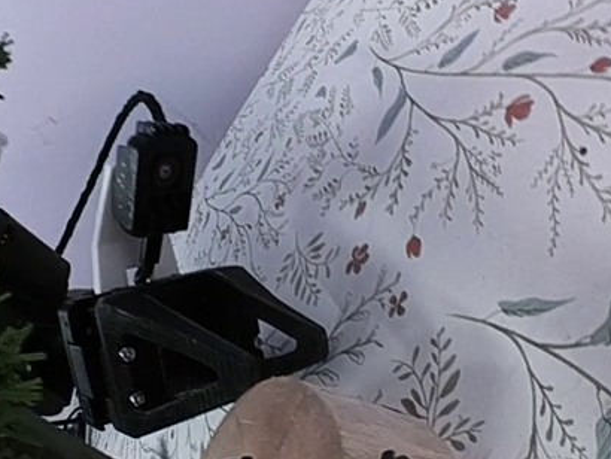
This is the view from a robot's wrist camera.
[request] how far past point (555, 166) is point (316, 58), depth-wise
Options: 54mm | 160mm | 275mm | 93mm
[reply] 275mm
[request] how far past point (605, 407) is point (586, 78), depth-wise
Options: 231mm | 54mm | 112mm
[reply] 54mm
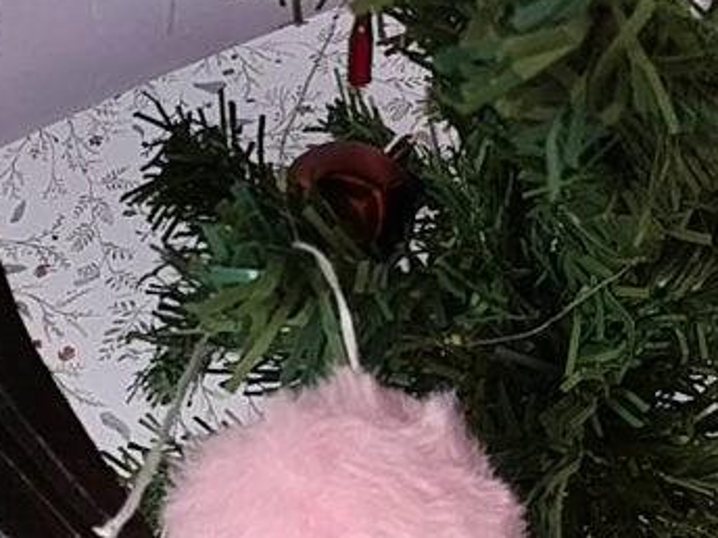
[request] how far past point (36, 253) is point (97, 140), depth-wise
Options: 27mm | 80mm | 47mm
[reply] 80mm
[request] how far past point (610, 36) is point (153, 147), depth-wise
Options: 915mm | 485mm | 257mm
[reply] 485mm
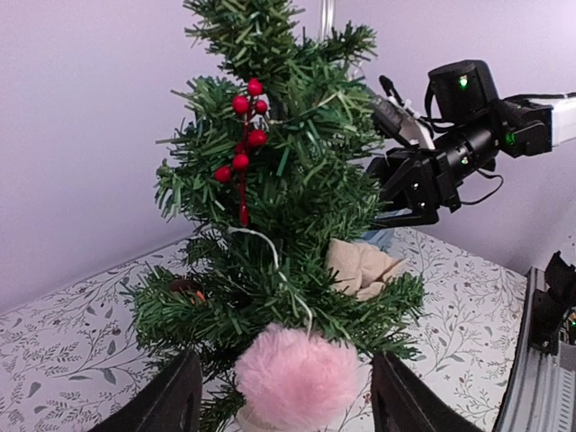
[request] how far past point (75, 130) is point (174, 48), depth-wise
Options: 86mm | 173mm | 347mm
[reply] 86mm
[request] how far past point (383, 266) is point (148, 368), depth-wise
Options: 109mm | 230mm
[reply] 109mm
